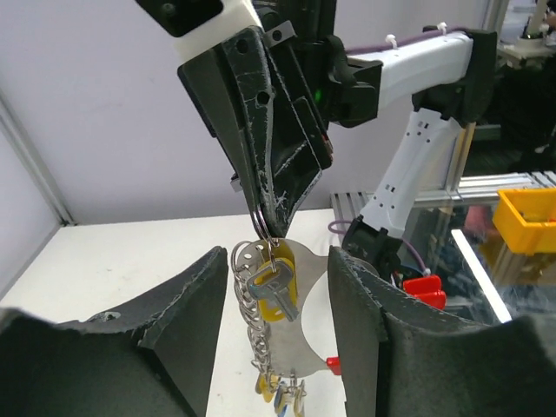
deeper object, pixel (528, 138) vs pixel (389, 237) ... pixel (528, 138)
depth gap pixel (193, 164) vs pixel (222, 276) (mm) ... 680
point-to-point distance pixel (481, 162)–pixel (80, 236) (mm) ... 2197
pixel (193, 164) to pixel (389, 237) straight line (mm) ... 499
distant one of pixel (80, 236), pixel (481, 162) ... pixel (481, 162)
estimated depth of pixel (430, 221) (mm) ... 758
